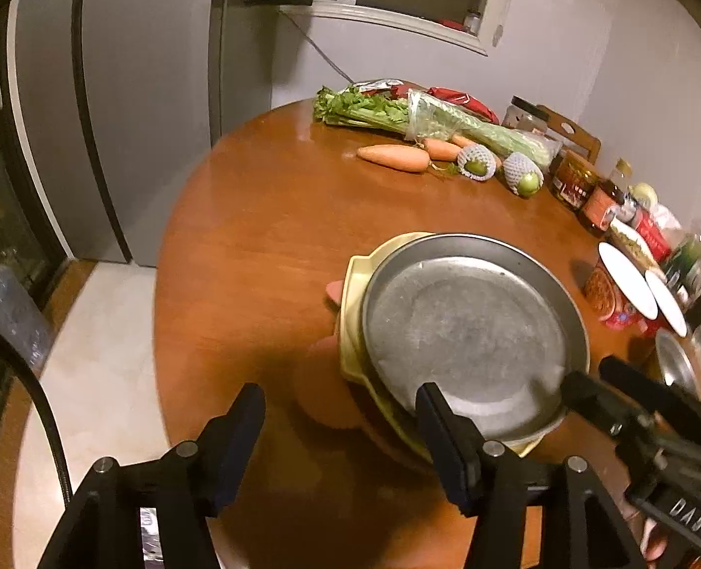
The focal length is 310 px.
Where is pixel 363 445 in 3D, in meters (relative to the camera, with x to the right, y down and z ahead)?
(0.007, 0.084, 0.143)

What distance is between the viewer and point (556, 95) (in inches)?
41.31

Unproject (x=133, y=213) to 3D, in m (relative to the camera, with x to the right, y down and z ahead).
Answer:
(-0.792, -0.282, 0.891)

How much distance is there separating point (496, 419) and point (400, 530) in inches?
2.96

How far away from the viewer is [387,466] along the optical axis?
0.137m

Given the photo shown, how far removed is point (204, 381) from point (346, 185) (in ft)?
0.784

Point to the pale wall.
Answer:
(643, 87)

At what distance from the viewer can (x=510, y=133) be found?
422 mm

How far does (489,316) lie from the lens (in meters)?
0.168

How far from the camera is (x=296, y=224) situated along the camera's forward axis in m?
0.254

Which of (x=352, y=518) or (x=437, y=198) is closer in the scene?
(x=352, y=518)

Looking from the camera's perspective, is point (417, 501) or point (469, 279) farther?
point (469, 279)

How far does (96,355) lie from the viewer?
0.801 m

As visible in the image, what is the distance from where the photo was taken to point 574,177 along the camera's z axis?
41.5 cm

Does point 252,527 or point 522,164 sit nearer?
point 252,527

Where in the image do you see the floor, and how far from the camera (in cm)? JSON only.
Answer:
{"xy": [97, 339], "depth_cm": 84.2}

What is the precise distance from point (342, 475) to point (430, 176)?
0.355 metres

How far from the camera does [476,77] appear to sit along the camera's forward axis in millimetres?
1084

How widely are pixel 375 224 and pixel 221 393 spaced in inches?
7.62
